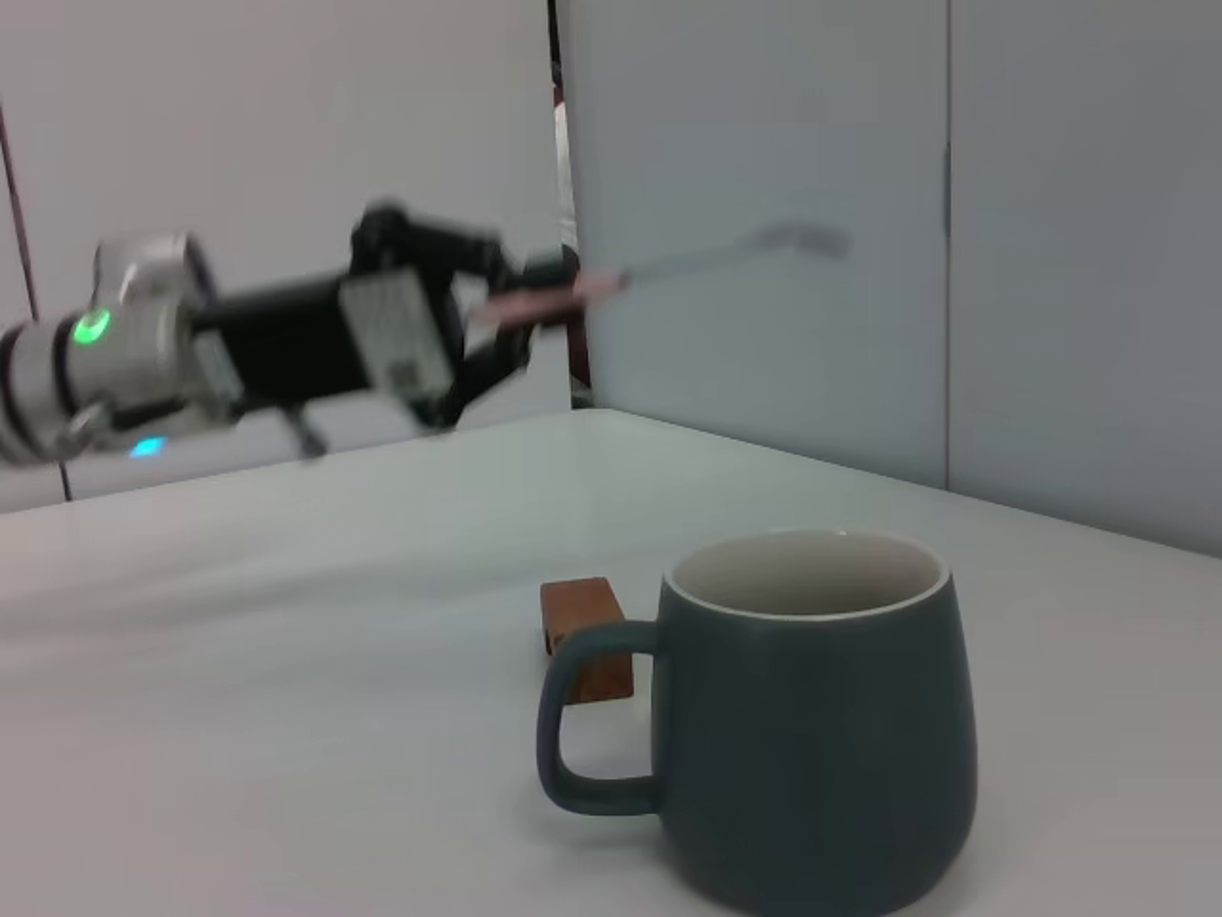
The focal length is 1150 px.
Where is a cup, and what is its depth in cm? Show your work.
Pixel: (808, 788)
Edges: (539, 724), (972, 724)
Span in the image = 972 - 539 = 433 px
Actual span ≈ 11.8 cm
Distance = focal length × actual span / span in the image = 1150 × 11.8 / 433 = 31.3 cm
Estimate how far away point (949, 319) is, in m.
0.679
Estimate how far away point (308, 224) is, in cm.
86.1
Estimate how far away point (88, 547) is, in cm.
69.5
